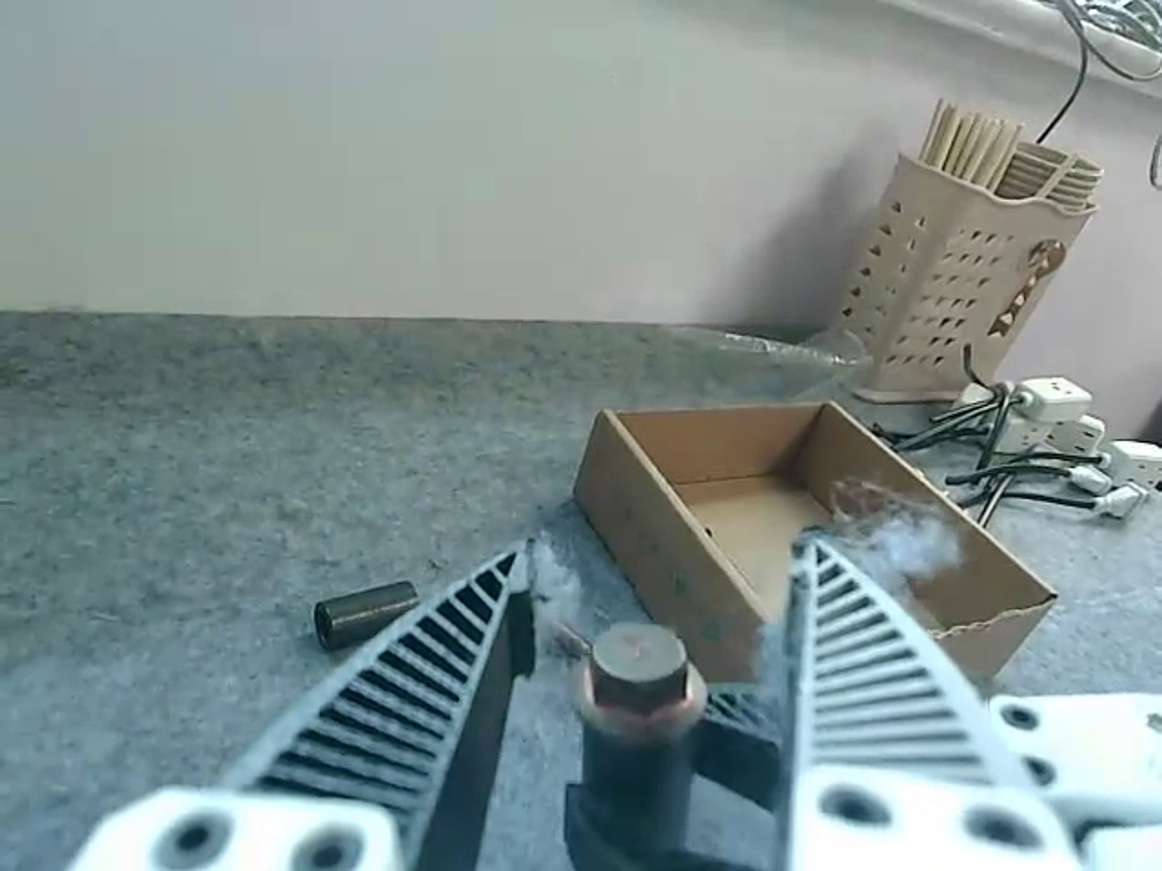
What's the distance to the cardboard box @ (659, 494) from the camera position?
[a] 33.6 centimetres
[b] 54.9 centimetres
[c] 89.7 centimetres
[a]

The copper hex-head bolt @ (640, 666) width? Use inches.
0.6 inches.

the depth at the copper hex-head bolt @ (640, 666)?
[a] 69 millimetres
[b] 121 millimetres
[b]

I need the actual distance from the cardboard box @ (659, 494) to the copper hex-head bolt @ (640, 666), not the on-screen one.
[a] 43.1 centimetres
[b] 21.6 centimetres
[b]

